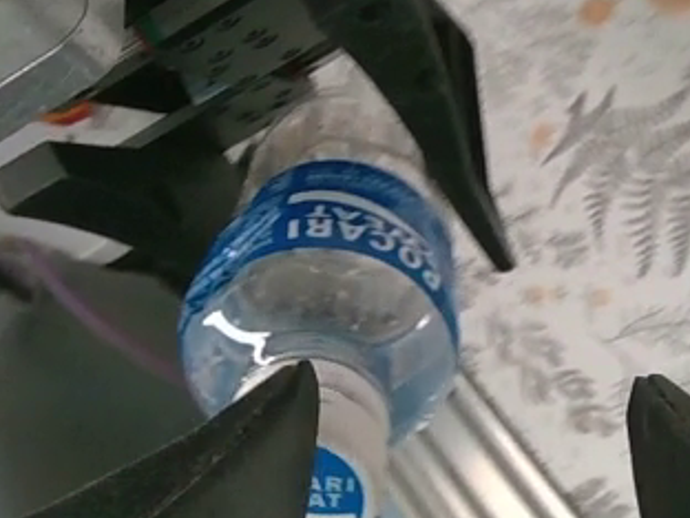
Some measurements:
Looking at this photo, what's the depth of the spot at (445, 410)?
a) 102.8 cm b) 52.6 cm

b)

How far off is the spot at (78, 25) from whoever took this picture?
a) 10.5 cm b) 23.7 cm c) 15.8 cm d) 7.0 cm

c)

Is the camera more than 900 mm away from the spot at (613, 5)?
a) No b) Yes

a)

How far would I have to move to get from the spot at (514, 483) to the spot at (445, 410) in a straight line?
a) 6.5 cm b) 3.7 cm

a)

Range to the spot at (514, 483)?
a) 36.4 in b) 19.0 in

b)

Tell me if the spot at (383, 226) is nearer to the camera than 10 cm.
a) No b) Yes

a)

